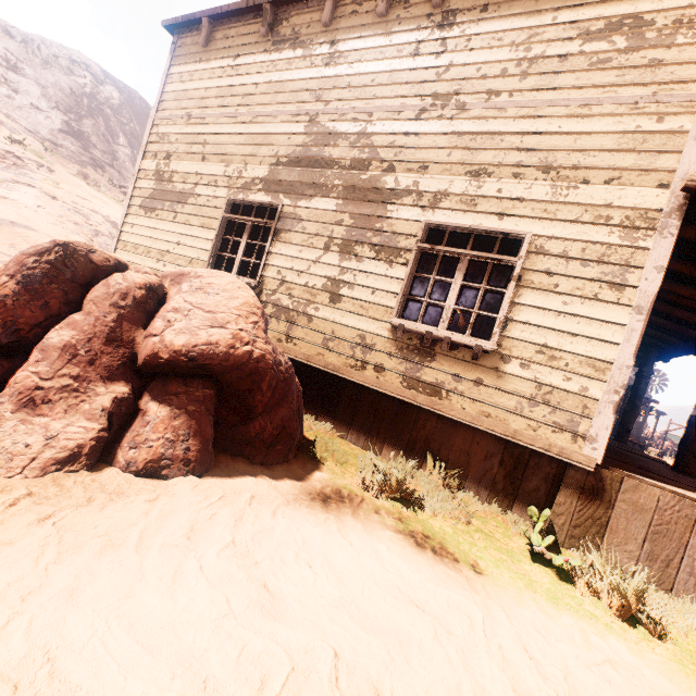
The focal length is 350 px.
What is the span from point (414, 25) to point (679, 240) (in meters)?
4.99

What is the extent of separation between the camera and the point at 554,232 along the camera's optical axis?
416cm

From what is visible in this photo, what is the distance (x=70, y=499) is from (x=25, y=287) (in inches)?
76.4

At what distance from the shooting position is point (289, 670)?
1501 mm

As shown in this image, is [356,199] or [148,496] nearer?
[148,496]

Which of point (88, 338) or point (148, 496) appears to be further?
point (88, 338)

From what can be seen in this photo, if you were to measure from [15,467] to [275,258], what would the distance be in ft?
14.8

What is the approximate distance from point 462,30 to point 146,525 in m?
6.93

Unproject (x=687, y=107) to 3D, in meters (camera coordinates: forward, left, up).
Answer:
(3.74, -3.65, 2.59)

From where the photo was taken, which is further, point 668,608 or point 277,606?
point 668,608

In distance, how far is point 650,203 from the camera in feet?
12.4

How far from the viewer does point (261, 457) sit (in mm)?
3508

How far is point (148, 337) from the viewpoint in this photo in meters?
3.06

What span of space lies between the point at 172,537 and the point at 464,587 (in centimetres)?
206

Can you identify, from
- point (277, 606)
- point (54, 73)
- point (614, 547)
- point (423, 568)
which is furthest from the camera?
point (54, 73)

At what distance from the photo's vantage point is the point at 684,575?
333cm

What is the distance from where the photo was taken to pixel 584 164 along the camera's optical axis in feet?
13.5

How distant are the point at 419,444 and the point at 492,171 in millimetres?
3746

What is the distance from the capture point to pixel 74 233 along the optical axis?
15758 mm

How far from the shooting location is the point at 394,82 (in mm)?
5379

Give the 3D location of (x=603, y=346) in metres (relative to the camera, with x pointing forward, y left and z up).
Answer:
(3.83, -2.81, 0.02)

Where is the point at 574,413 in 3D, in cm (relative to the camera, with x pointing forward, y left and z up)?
(387, -252, -73)

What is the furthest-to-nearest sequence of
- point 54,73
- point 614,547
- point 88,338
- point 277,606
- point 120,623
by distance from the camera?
point 54,73, point 614,547, point 88,338, point 277,606, point 120,623
